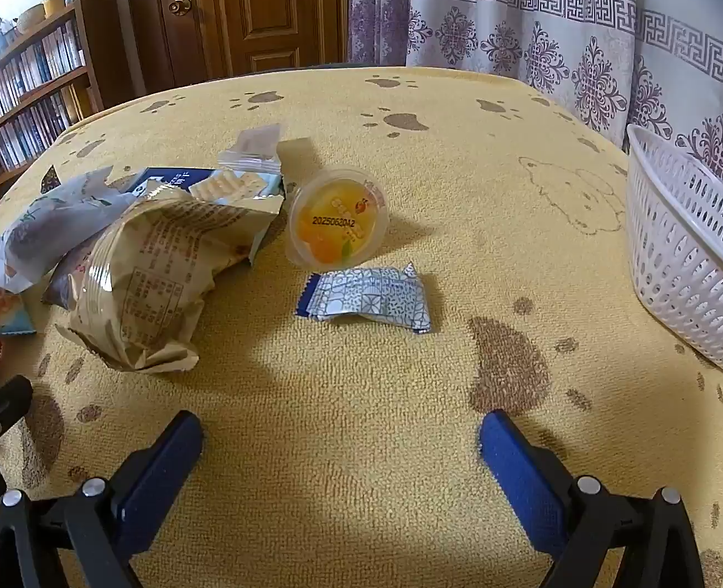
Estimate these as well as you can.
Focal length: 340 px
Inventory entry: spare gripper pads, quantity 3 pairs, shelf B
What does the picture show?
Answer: A robot gripper is poised over a table with a yellow cloth, facing several packaged snacks and a white basket.
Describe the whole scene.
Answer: A table covered in a yellow cloth holds a small clear cup with orange contents, a small white and blue packet and a cluster of other wrappers on the left. A white plastic basket stands on the right, and two blue-padded gripper fingers reach in from the bottom. Behind the table are a bookshelf, a wooden door and patterned curtains.
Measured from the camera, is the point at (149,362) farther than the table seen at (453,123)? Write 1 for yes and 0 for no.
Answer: 0
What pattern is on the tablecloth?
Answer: It has brown paw prints on a yellow background.
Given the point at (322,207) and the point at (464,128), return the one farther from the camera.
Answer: The point at (464,128).
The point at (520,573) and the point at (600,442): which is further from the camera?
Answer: The point at (600,442).
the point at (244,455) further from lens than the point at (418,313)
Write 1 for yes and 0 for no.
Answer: 0
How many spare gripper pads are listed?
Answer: The entry lists 3 pairs of spare gripper pads.
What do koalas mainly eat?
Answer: Eucalyptus leaves
